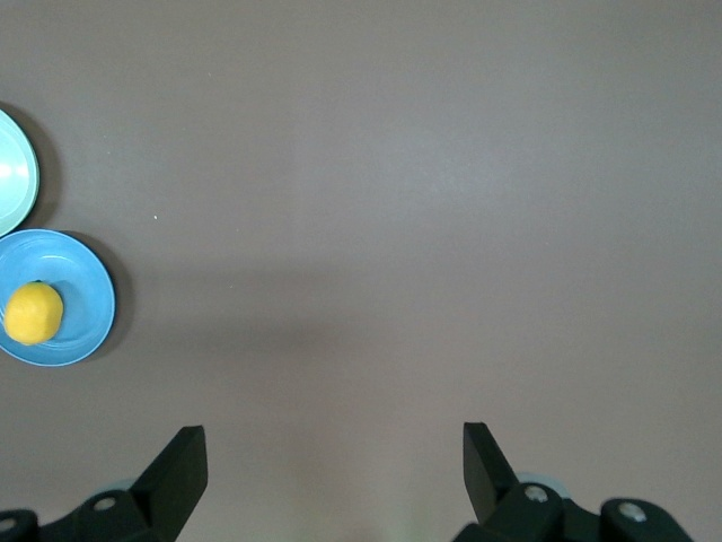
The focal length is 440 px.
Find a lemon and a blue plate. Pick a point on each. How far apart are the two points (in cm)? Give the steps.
Lemon: at (33, 313), depth ≈ 57.4 cm
Blue plate: at (91, 283), depth ≈ 61.7 cm
Difference in the image plane ≈ 6.4 cm
Depth difference = 61.7 − 57.4 = 4.3 cm
Distance = √(difference in the image plane² + depth difference²) = √(6.4² + 4.3²) = 7.7 cm
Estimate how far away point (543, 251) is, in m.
0.619
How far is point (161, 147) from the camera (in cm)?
60.0
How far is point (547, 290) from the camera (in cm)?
62.7
